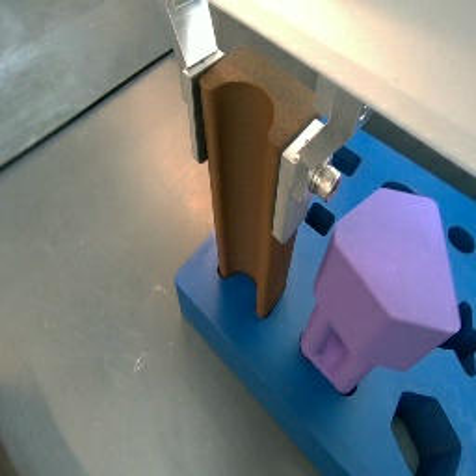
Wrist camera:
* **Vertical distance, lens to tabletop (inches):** 10.0
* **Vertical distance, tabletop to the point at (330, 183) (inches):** 6.9
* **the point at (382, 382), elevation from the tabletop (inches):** 2.0
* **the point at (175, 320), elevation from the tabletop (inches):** 0.0
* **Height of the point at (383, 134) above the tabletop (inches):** 1.3
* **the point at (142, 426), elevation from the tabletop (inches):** 0.0
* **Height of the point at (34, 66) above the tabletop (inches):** 1.8
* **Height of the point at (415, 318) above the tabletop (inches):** 5.9
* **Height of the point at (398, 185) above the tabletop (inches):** 1.9
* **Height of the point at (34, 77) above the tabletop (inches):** 1.6
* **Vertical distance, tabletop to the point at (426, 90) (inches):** 8.5
